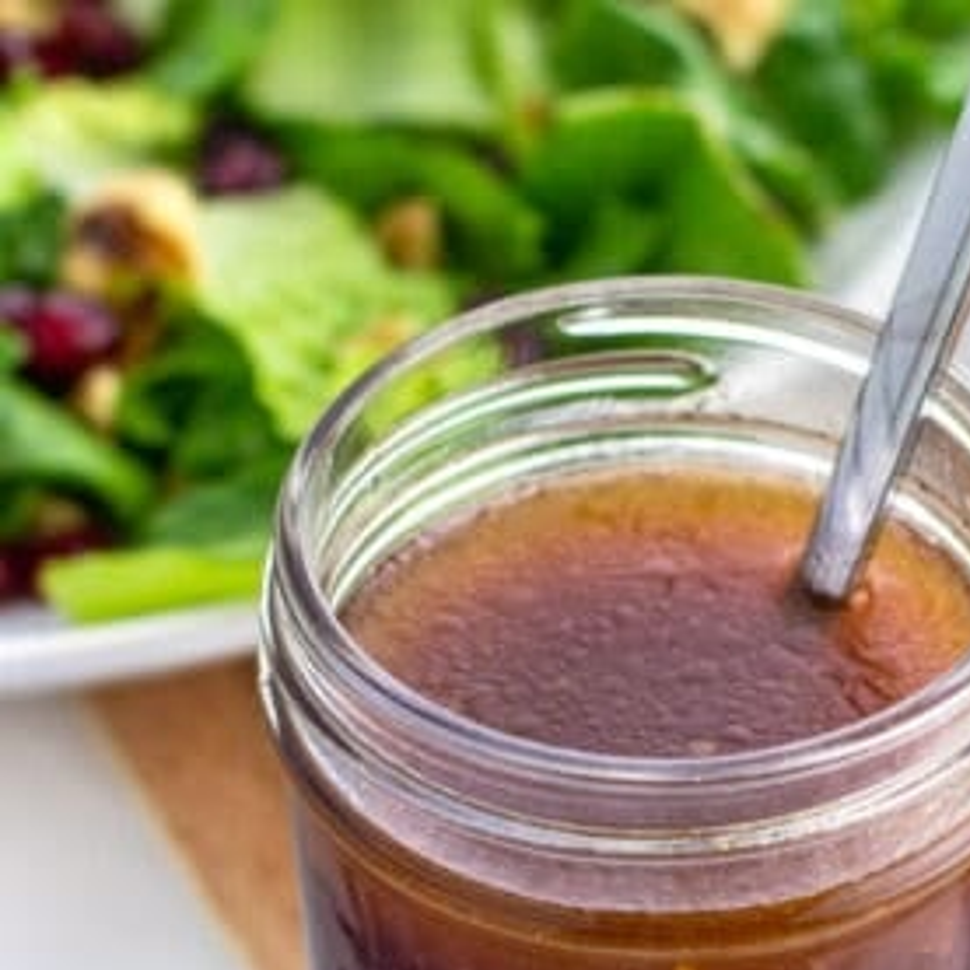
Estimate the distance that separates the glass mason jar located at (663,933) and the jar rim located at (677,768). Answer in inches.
0.7 inches
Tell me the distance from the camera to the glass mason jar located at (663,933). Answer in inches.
16.4 inches
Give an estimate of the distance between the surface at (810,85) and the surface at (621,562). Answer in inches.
7.8 inches
